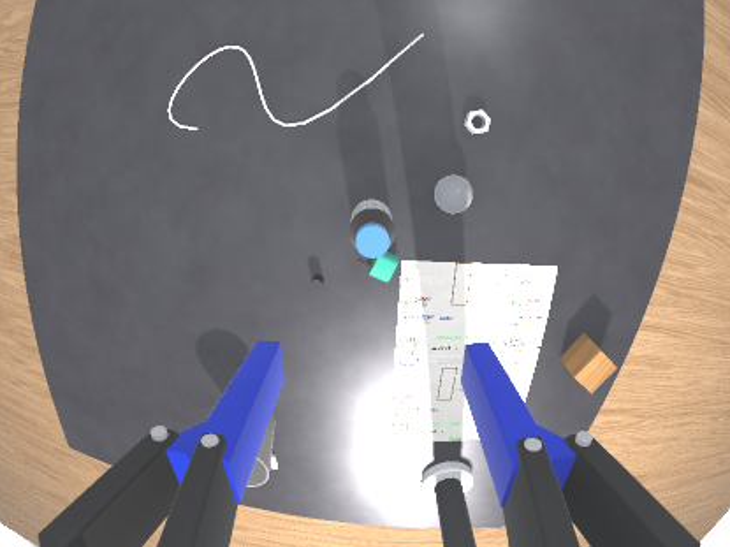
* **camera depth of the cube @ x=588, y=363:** 46 cm
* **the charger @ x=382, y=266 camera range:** 44 cm
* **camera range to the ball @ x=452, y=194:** 39 cm
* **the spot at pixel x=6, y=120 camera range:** 114 cm
